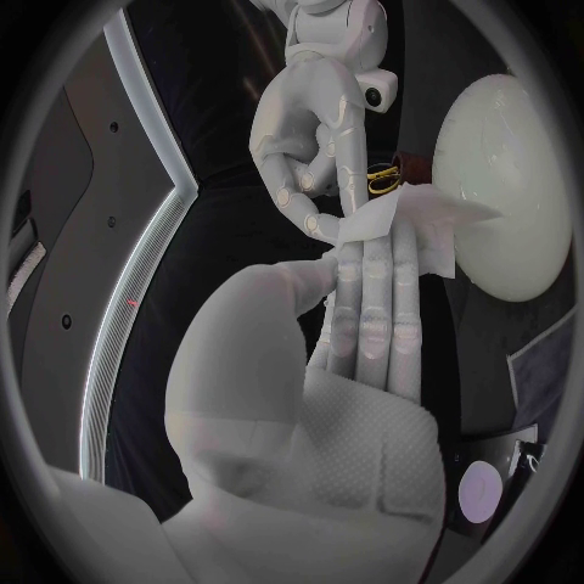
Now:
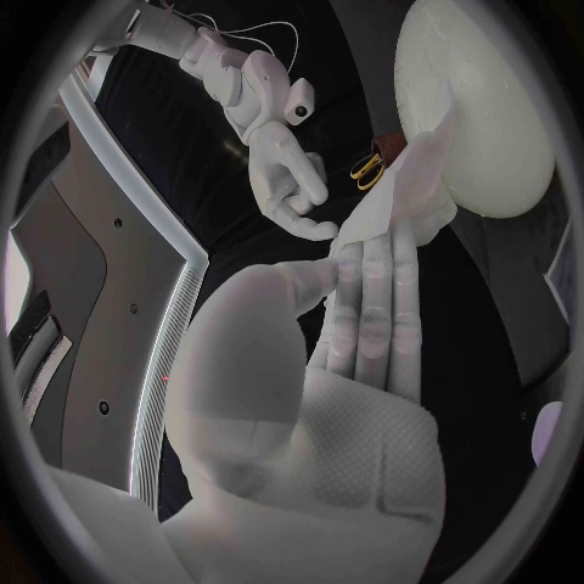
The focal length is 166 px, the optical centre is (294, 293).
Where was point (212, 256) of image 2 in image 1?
[202, 189]
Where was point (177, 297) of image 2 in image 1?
[157, 221]
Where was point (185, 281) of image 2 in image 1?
[169, 207]
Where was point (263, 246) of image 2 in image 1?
[256, 199]
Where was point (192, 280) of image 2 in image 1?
[177, 208]
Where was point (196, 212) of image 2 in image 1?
[197, 140]
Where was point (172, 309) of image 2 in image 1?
[150, 232]
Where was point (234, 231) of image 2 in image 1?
[230, 173]
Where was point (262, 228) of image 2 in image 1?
[260, 180]
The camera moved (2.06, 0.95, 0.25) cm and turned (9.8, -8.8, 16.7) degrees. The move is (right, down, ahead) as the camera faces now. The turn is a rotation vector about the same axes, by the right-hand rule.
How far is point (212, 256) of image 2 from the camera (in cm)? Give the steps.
Match in image 1: (202, 189)
Lens distortion: too large to triangulate
Depth: about 156.7 cm
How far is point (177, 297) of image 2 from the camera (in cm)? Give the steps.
Match in image 1: (157, 221)
Lens distortion: too large to triangulate
Depth: about 122.1 cm
